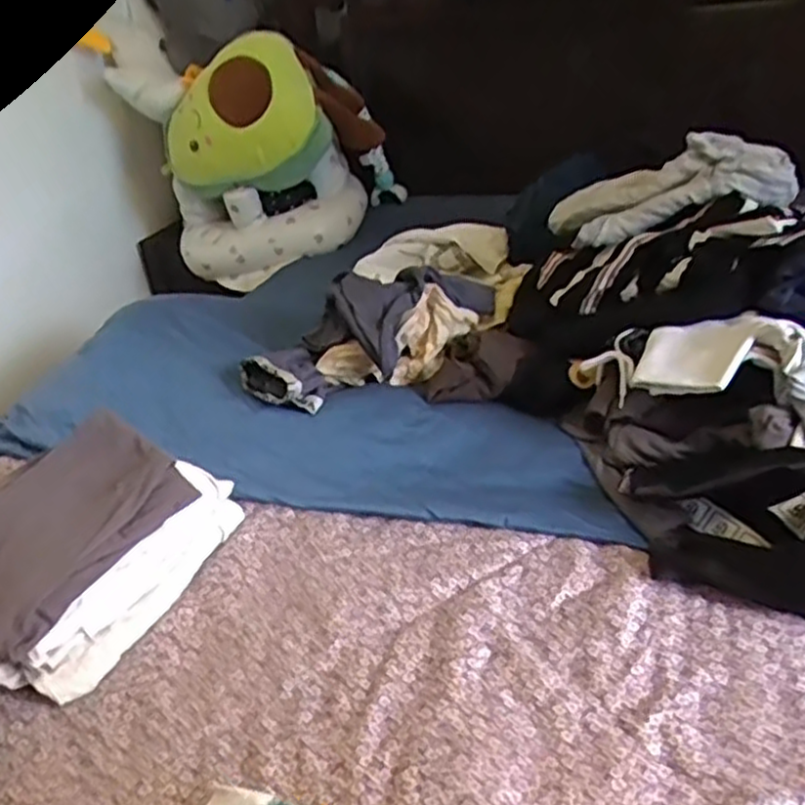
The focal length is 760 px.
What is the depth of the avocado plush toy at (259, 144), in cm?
166.7
